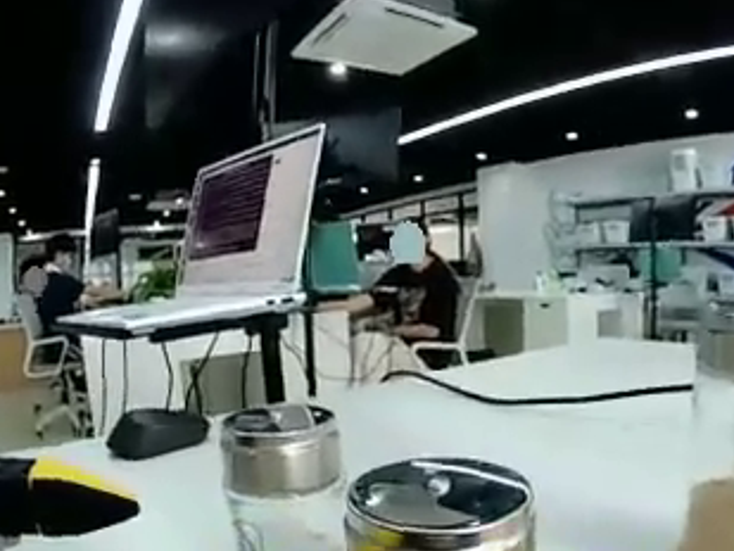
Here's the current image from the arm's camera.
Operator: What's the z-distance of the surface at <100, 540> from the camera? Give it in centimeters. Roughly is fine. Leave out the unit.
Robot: 27
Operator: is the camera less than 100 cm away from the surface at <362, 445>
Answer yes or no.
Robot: yes
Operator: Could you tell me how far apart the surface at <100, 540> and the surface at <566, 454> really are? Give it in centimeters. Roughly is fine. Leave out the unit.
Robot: 40
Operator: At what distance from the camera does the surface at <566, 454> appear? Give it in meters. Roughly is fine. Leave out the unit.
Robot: 0.42
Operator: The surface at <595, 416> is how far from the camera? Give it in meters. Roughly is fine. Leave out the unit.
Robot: 0.58
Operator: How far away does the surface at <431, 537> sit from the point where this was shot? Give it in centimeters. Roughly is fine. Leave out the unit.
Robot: 9
